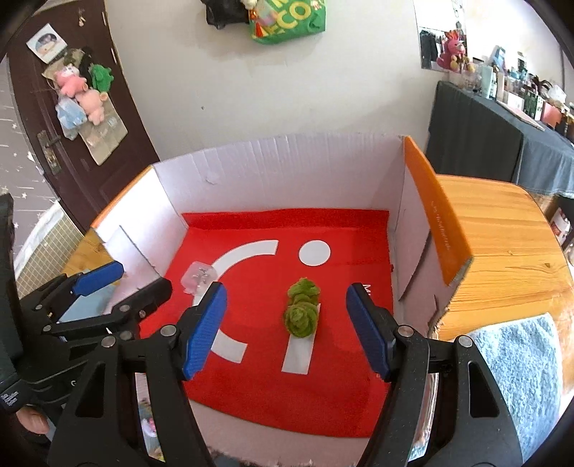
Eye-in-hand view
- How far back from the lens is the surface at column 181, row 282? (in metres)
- Approximately 0.215 metres.
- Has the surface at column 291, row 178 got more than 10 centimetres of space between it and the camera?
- Yes
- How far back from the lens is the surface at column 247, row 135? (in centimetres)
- Its depth is about 122.4 centimetres.
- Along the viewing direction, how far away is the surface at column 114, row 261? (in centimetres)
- Looks like 16.7 centimetres.
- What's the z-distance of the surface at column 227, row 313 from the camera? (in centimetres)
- Estimated at 19.5 centimetres.
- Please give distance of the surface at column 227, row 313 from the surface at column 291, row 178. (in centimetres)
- Approximately 14.4 centimetres.
